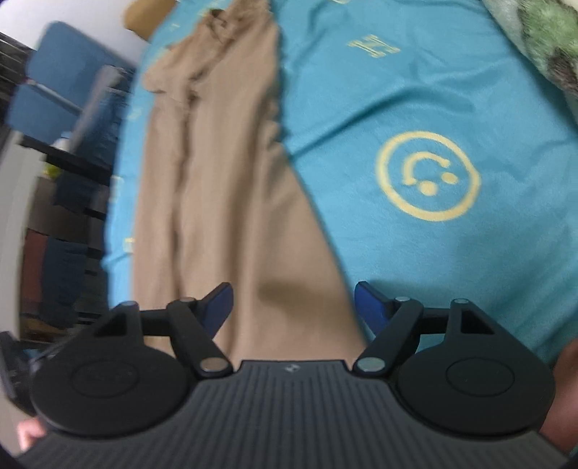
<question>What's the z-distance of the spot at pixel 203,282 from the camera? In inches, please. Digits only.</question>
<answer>9.0</answer>
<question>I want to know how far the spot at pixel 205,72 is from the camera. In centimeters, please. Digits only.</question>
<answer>31.4</answer>
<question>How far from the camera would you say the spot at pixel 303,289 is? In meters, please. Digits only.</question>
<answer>0.183</answer>
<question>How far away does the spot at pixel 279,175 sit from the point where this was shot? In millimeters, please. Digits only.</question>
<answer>211</answer>
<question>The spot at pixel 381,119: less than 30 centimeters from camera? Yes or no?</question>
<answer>yes</answer>
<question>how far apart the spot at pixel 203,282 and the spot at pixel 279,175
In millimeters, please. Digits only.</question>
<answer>116</answer>
